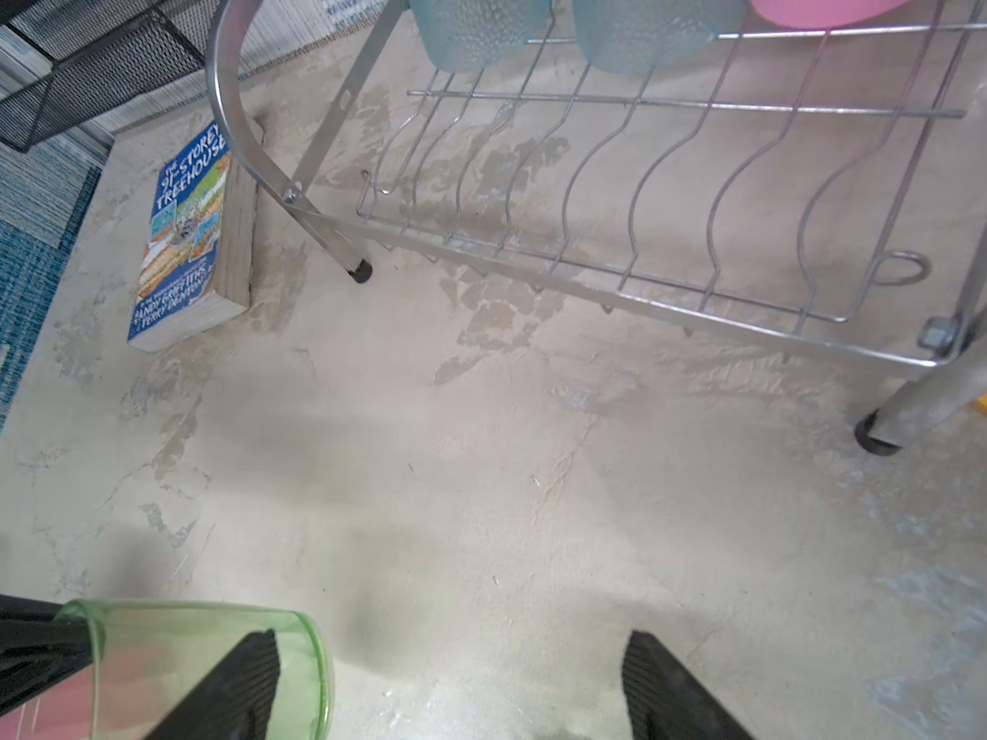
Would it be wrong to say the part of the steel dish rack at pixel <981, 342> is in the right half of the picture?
no
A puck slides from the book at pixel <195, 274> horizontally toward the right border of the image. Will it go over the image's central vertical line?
yes
